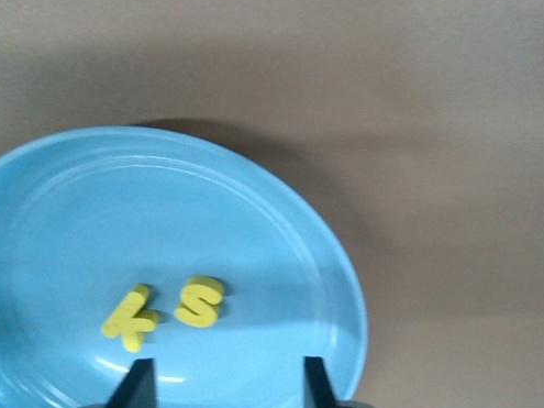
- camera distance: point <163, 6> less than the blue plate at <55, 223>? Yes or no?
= yes
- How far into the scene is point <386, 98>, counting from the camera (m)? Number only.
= 0.171
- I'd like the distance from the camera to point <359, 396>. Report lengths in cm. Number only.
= 23.0
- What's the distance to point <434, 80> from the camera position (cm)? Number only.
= 16.8
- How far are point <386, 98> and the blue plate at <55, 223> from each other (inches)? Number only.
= 6.0
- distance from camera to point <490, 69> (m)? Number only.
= 0.166
